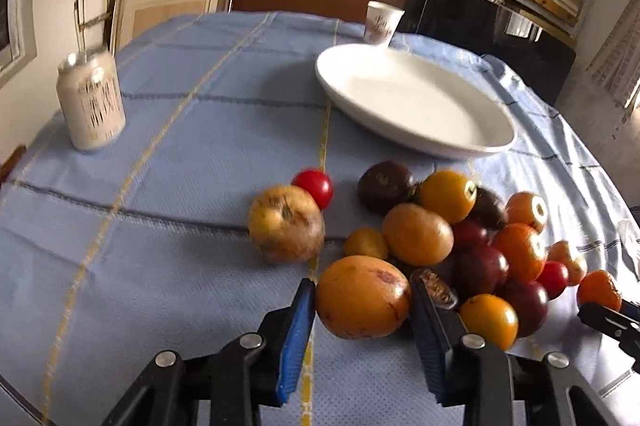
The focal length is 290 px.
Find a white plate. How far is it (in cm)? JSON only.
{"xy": [408, 100], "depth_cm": 35.1}
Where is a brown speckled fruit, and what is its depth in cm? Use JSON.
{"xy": [361, 293], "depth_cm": 10.0}
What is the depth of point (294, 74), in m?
0.337
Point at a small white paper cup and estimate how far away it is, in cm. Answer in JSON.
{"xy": [382, 19], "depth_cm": 45.7}
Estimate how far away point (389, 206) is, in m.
0.207
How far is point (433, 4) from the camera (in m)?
1.016
